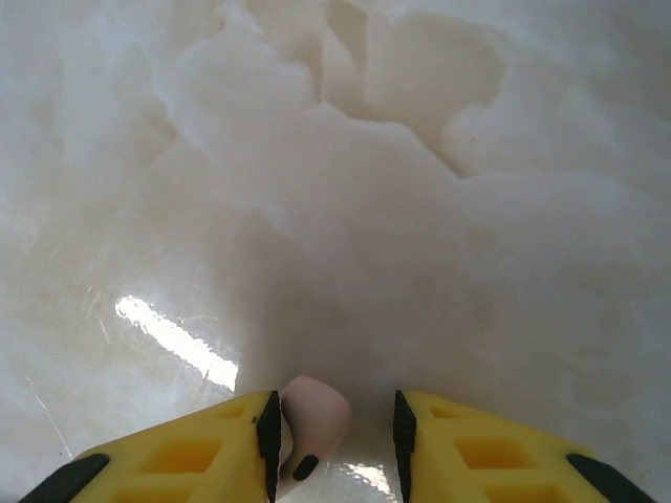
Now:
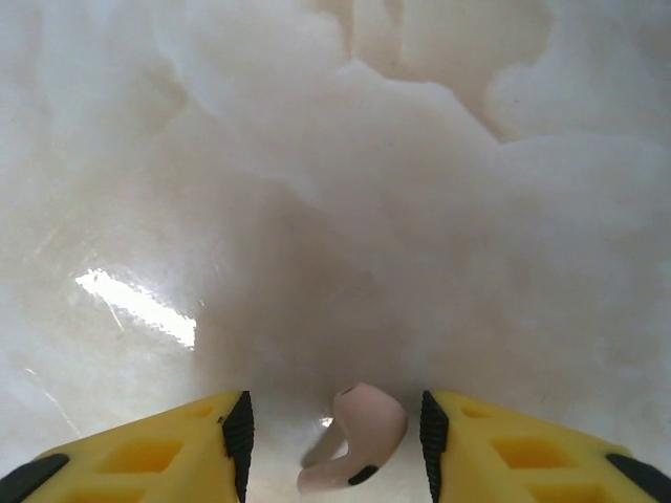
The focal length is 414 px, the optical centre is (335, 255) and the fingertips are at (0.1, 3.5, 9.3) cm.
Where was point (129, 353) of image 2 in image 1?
[113, 365]
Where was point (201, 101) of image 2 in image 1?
[189, 137]
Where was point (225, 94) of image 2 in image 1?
[210, 132]
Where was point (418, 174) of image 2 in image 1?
[381, 206]
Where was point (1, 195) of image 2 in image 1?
[16, 215]
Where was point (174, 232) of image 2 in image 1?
[160, 253]
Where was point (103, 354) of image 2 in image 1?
[90, 365]
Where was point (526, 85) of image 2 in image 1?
[482, 125]
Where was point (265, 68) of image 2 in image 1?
[245, 109]
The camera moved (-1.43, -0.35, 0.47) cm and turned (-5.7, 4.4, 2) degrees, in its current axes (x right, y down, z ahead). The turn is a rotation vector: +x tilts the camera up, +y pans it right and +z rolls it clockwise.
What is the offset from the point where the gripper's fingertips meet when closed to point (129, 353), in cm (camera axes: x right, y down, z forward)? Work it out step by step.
In image 1: (113, 365)
Lens distortion: small
Corrected for the turn = (113, 365) rotated by (5.7, -4.4, -2) degrees = (79, 334)
Disparity in x = 79 - 129 = -50 px
Pixels from centre = 79 - 335 = -256 px
Depth = (focal length * move right - pixels from centre * move ahead) / disparity = (414 * (-1.43) - (-256) * 0.47) / (-50) = (-592.02 - (-120.32)) / (-50) = -471.7 / (-50) = 9.4 cm
Right of the camera = (x - centre x) * depth / focal length = (129 - 335) * 9.4 / 414 = -4.7 cm
Down from the camera = (y - centre y) * depth / focal length = (353 - 255) * 9.4 / 414 = 2.2 cm
Offset = (right, down, depth) - fingertips = (-4.7, 2.2, 9.4) - (0.1, 3.5, 9.3) = (-4.8, -1.3, 0.1) cm
Is that point where the fingertips would close? maybe
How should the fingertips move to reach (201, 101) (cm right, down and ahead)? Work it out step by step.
In image 1: (189, 137)
Lens distortion: small
Corrected for the turn = (189, 137) rotated by (5.7, -4.4, -2) degrees = (141, 93)
Disparity in x = 141 - 201 = -60 px
Pixels from centre = 141 - 335 = -194 px
Depth = (focal length * move right - pixels from centre * move ahead) / disparity = (414 * (-1.43) - (-194) * 0.47) / (-60) = (-592.02 - (-91.18)) / (-60) = -500.84 / (-60) = 8.3 cm
Right of the camera = (x - centre x) * depth / focal length = (201 - 335) * 8.3 / 414 = -2.7 cm
Down from the camera = (y - centre y) * depth / focal length = (101 - 255) * 8.3 / 414 = -3.1 cm
Offset = (right, down, depth) - fingertips = (-2.7, -3.1, 8.3) - (0.1, 3.5, 9.3) = (-2.8, -6.6, -1.0) cm
Is that point where the fingertips would close? no
